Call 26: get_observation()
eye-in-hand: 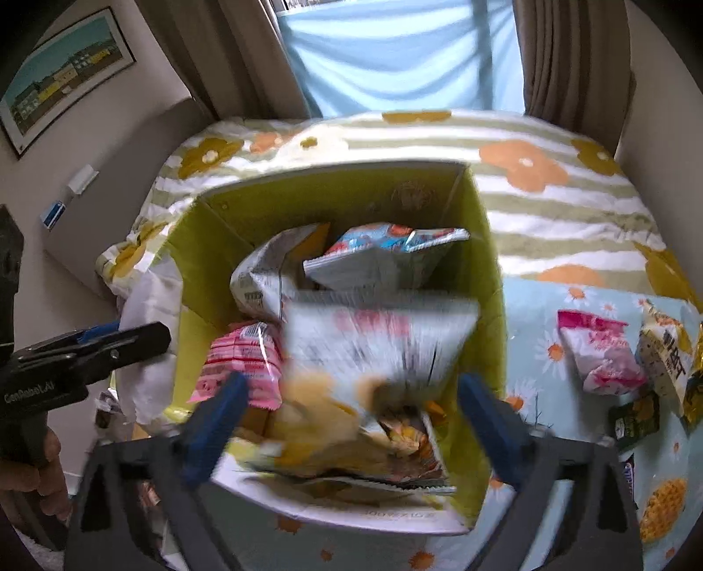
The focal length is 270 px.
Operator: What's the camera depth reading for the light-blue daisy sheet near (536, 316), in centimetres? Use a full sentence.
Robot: The camera sees the light-blue daisy sheet near (536, 316) at a depth of 23.8 cm.
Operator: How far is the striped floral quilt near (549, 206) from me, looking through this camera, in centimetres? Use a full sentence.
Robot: Seen from the camera, the striped floral quilt near (549, 206) lies at a depth of 52.3 cm.
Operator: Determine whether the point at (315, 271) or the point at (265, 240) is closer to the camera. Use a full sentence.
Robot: Between the point at (315, 271) and the point at (265, 240), the one more in the foreground is the point at (315, 271).
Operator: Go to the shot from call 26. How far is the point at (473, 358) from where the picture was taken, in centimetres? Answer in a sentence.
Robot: The distance between the camera and the point at (473, 358) comes out to 15.0 cm.
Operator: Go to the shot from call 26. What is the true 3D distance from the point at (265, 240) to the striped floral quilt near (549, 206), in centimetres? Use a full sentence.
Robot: In the real scene, the point at (265, 240) and the striped floral quilt near (549, 206) are separated by 66.7 cm, point to point.
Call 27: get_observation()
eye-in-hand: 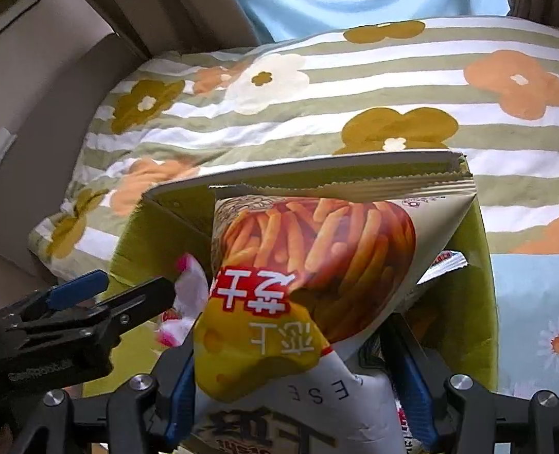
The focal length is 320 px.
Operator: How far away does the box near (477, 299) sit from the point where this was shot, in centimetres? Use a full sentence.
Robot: Relative to the camera, the box near (477, 299) sits at a depth of 14.9 cm.
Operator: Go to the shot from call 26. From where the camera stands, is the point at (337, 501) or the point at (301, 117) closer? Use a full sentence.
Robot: Between the point at (337, 501) and the point at (301, 117), the one more in the foreground is the point at (337, 501).
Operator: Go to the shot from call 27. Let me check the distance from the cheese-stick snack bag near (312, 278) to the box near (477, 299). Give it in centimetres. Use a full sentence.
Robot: Measured in 3D, the distance from the cheese-stick snack bag near (312, 278) to the box near (477, 299) is 13.0 cm.
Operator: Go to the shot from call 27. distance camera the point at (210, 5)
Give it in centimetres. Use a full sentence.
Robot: The distance between the lens and the point at (210, 5) is 107.4 cm.
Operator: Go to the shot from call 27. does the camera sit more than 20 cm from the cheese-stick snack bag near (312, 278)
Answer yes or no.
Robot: no
